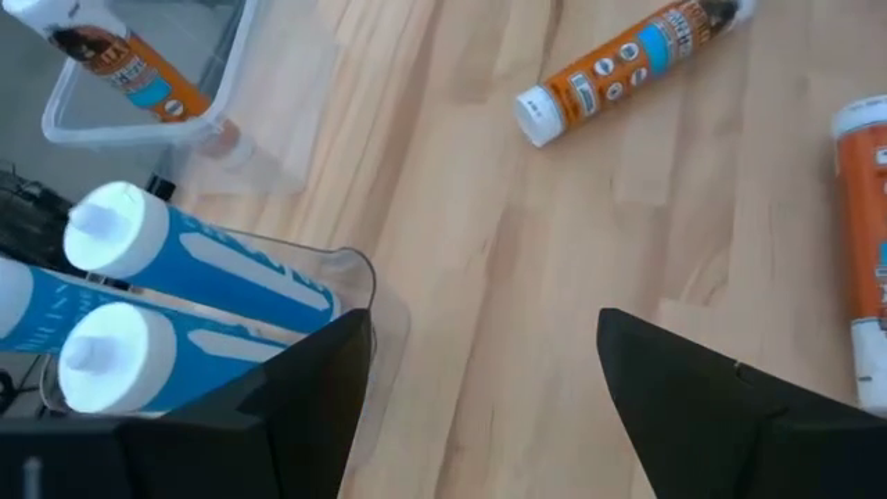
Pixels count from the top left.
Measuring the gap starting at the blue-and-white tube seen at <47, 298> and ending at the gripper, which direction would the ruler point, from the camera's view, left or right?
Right
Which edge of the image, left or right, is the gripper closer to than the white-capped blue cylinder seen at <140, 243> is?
Right
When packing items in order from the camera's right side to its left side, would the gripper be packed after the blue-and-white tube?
No
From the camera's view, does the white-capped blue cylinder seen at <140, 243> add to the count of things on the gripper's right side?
No
